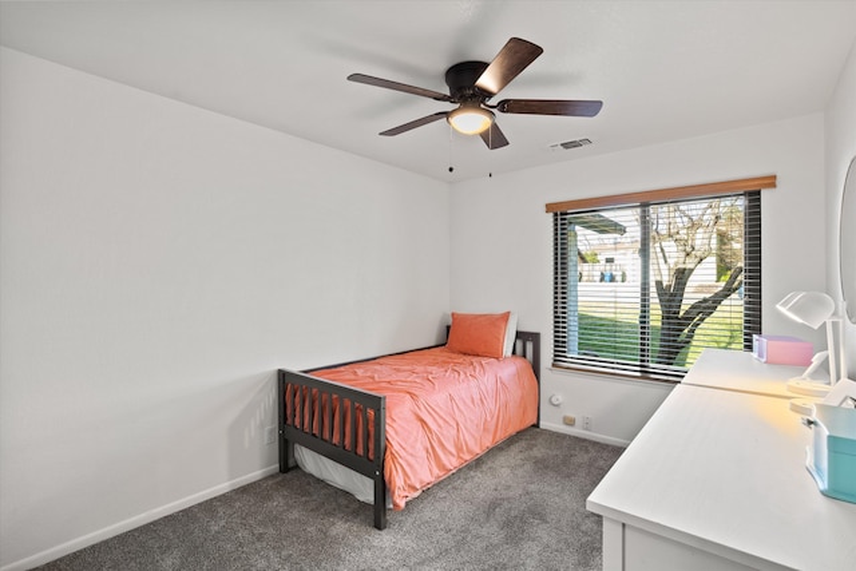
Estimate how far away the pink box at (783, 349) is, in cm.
233.4
